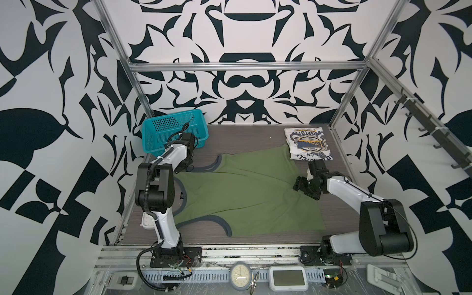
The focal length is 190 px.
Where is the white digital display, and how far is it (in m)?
(288, 278), 0.670 m
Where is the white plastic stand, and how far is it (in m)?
(379, 277), 0.689 m
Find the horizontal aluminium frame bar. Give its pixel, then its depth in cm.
(276, 66), 95.3 cm
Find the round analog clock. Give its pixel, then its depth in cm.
(240, 273), 68.0 cm
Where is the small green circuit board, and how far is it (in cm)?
(335, 276), 71.5 cm
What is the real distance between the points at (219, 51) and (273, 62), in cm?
27.5
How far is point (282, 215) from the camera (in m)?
0.854
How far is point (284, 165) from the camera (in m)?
1.033
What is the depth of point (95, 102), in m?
0.750
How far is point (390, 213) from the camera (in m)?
0.480
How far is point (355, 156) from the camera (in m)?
1.050
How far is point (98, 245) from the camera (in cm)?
76.0
